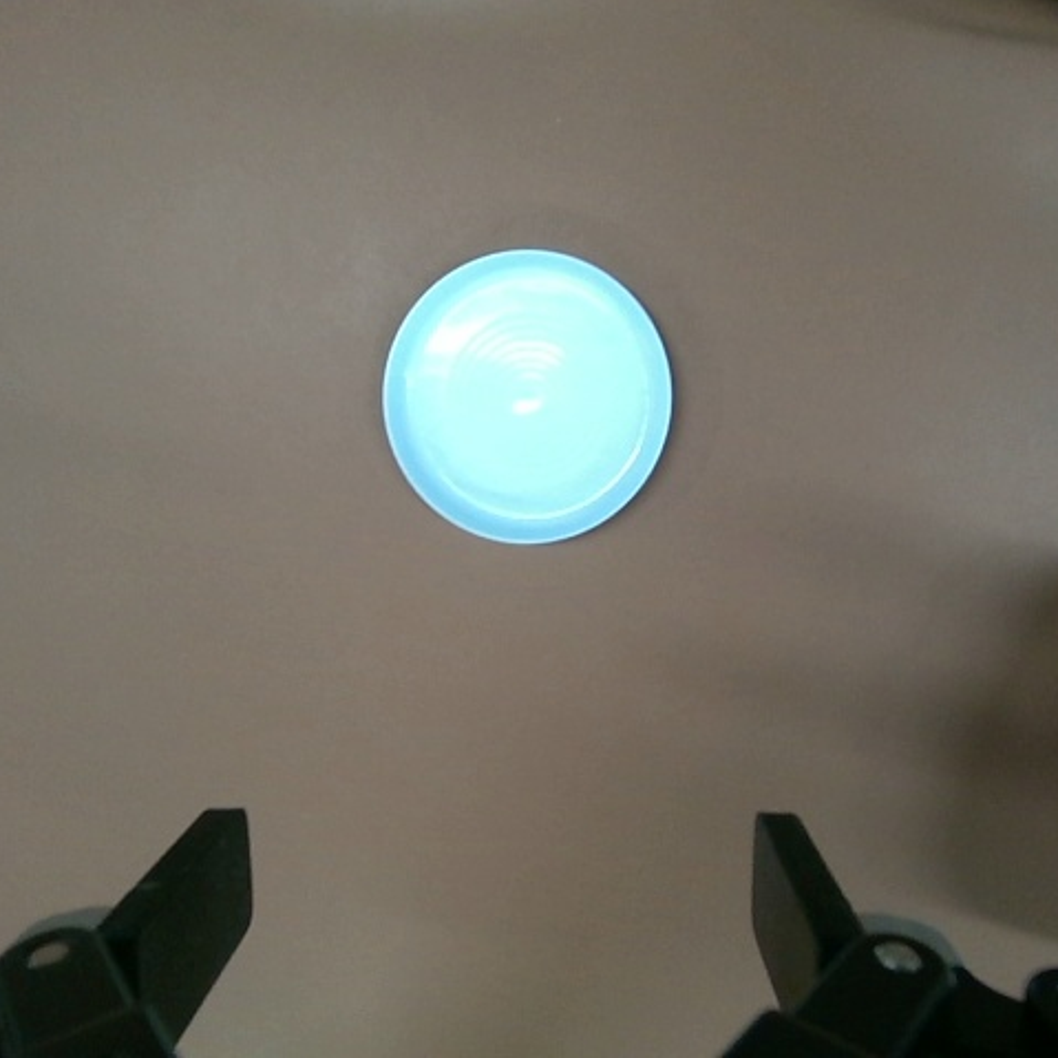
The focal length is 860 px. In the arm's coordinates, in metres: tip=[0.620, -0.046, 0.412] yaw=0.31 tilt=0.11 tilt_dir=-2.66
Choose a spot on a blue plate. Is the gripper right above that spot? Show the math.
Blue plate: pixel (526, 396)
Where the gripper would land: (605, 564)
Gap right in the picture ≈ -0.049 m
Gap up in the picture ≈ 0.112 m
Picture right, in the arm's axes = (cos(yaw), sin(yaw)) = (cos(0.31), sin(0.31)) = (0.952, 0.305)
Picture up, in the arm's axes = (-sin(yaw), cos(yaw)) = (-0.305, 0.952)
Move = gap right * picture right + gap up * picture up = -0.049 * (0.952, 0.305) + 0.112 * (-0.305, 0.952) = (-0.081, 0.092) m
Target = tip + move = (0.620, -0.046) + (-0.081, 0.092) = (0.539, 0.046) m
Distance to move = sqrt((-0.081)^2 + 0.092^2) = 0.123 m
Lined up (within 0.02 m)? 0.123 >= 0.02, so no
